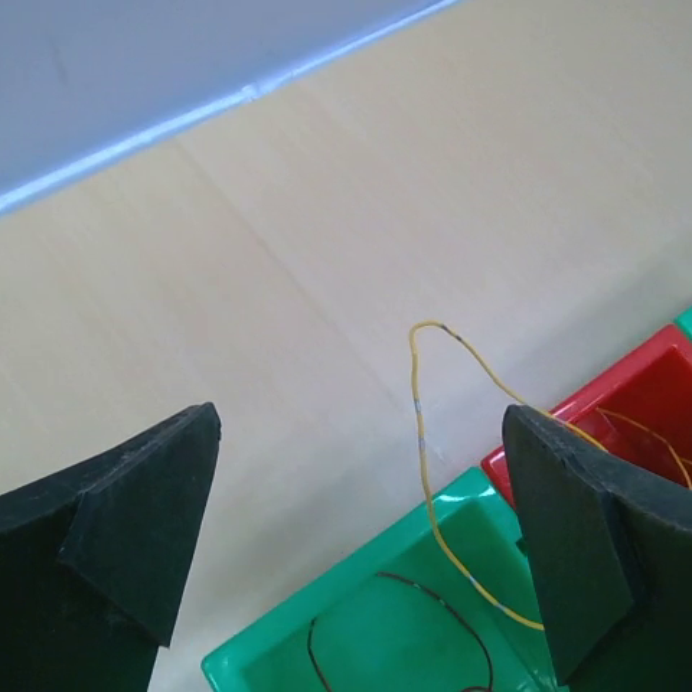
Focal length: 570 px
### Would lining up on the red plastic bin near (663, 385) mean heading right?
yes

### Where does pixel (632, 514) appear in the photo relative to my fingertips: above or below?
In the photo, pixel (632, 514) is below the fingertips.

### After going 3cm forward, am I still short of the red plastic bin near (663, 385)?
yes

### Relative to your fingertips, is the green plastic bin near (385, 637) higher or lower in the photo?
The green plastic bin near (385, 637) is lower in the photo.

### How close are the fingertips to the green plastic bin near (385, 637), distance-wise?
I'd put it at 16.2cm.

